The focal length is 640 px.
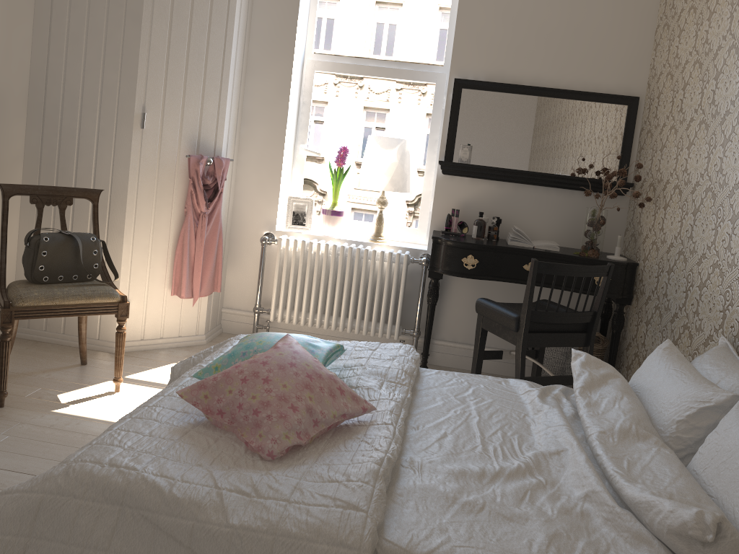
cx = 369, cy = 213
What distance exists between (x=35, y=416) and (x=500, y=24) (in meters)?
3.09

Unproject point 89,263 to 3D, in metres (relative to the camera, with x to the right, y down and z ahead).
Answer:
(-1.30, 0.24, 2.95)

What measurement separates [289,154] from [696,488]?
310cm

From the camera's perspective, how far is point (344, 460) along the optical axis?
1424mm

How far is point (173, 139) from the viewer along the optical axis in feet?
11.5

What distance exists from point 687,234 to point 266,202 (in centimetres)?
236

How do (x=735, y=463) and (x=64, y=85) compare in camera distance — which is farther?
(x=64, y=85)

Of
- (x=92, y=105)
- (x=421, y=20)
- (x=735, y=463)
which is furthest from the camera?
(x=421, y=20)

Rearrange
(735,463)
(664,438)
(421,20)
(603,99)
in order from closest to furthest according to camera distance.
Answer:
(735,463)
(664,438)
(603,99)
(421,20)

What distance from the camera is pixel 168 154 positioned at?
11.5ft

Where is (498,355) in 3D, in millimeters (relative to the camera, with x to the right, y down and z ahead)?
(648, 720, 3205)

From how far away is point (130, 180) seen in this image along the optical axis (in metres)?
3.39

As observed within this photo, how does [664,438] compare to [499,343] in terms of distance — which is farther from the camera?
[499,343]

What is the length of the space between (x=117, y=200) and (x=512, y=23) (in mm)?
2434

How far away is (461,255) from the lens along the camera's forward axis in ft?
11.2

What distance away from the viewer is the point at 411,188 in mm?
4105

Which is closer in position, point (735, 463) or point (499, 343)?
point (735, 463)

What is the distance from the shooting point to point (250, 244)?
4003mm

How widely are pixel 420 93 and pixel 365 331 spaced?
1.53 m

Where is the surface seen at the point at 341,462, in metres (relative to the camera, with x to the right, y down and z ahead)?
(-0.06, 0.56, 1.41)

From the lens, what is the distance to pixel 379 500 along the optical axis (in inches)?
50.6

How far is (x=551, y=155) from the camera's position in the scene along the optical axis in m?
3.73

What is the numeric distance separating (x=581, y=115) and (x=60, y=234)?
2.83 m
